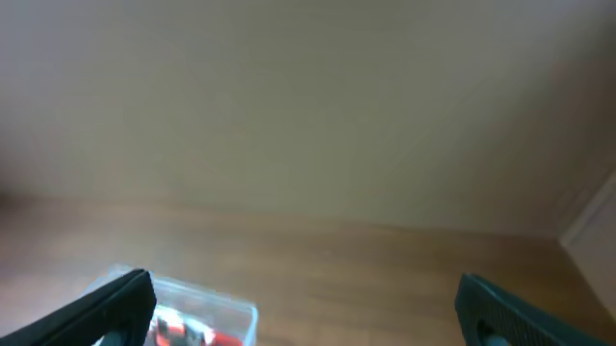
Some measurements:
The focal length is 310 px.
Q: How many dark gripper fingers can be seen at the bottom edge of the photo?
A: There are two dark gripper fingers.
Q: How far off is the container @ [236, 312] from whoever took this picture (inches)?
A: 25.3
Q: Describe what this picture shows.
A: A blurry view from a gripper shows a clear open container with some red and dark items inside, sitting on a brown surface in front of a plain, pale wall-like background.
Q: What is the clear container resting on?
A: It is resting on a brown, wood-like surface.
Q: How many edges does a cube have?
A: Twelve edges
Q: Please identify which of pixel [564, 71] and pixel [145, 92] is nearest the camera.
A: pixel [564, 71]
